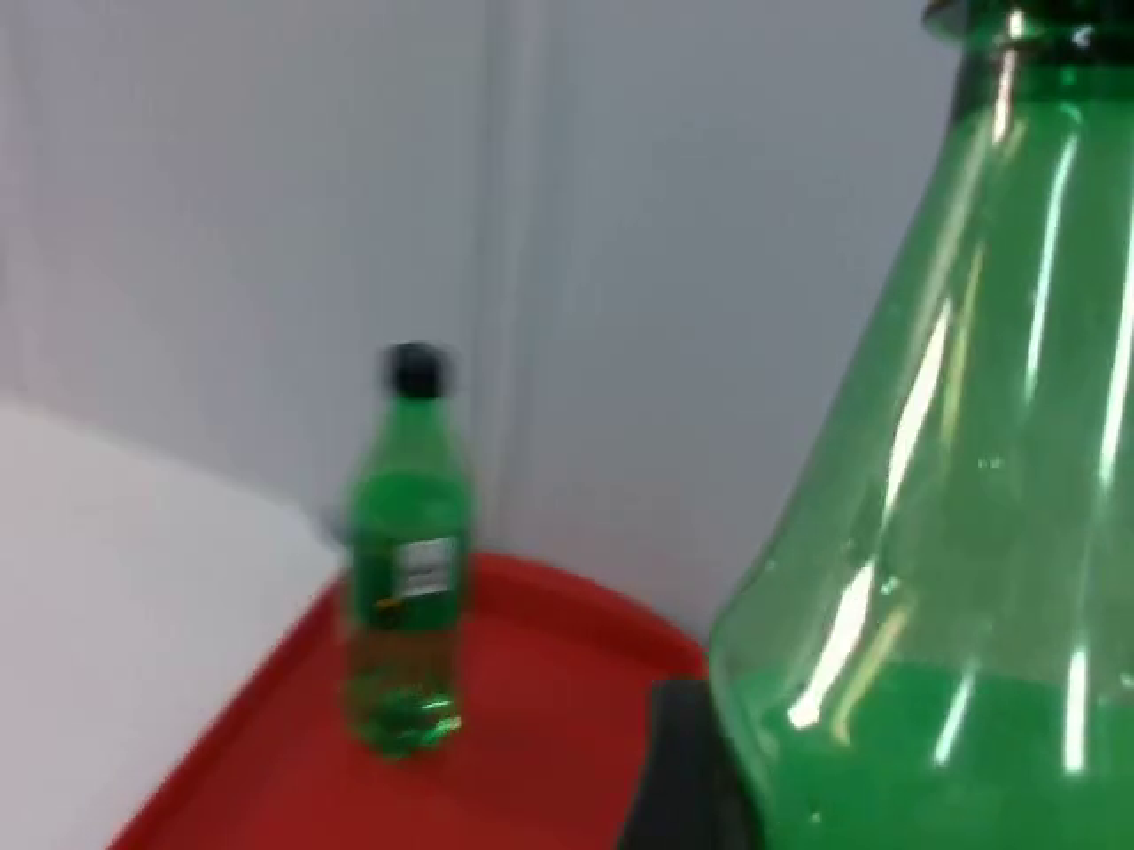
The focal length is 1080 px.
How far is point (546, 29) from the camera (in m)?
0.553
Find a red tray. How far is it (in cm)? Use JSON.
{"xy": [564, 659], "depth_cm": 68.5}
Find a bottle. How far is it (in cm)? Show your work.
Position in the image: (411, 494)
Opposite edges: (352, 549), (469, 552)
Size in pixels = sqrt((469 - 352)^2 + (552 - 549)^2) = 117 px
Physical size: about 6.0 cm
Depth = focal length * physical size / size in pixels = 1080 * 6.0 / 117 = 55.4 cm
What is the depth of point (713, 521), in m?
0.656
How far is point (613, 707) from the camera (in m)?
0.654
